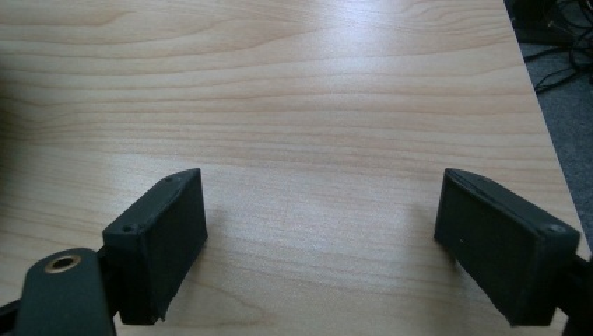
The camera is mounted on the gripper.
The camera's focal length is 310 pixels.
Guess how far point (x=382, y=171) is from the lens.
11.4 cm
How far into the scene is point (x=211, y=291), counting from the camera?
9.4 cm
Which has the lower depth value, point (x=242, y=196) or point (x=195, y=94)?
point (x=242, y=196)
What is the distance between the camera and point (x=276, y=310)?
9.2 cm
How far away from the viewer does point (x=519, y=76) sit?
13.6 cm
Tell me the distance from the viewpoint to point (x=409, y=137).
12.1 cm
